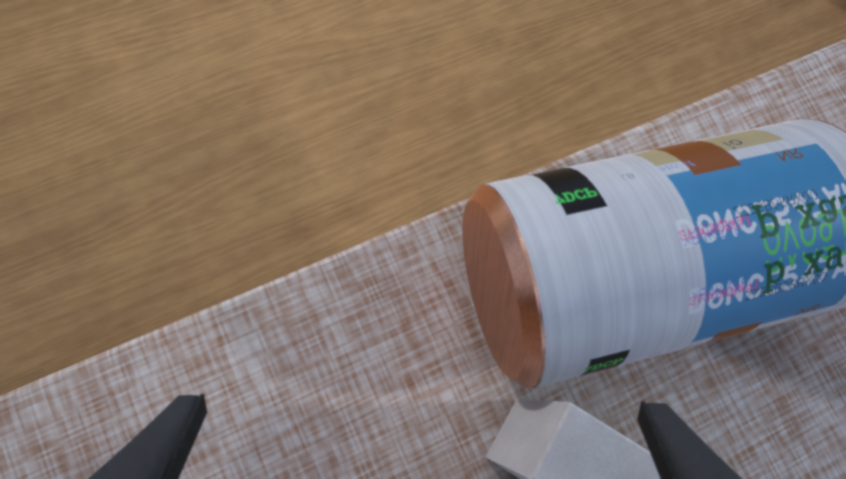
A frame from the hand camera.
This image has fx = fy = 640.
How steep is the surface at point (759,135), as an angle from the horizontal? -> 55°
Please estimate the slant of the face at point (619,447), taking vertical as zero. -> 90°
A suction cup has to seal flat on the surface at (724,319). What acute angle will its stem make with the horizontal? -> 35°
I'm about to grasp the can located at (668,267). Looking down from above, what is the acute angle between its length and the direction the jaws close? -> 15°
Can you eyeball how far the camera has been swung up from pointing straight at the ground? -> 15°
